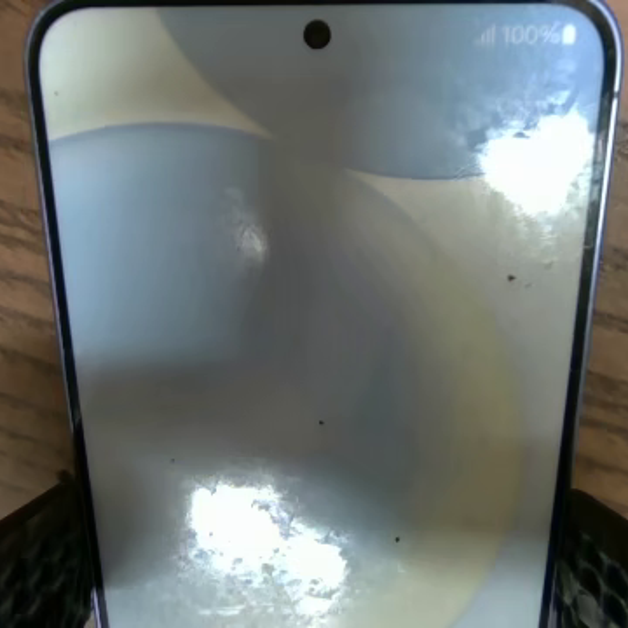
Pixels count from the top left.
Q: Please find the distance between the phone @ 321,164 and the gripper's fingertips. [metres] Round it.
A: 0.06m.
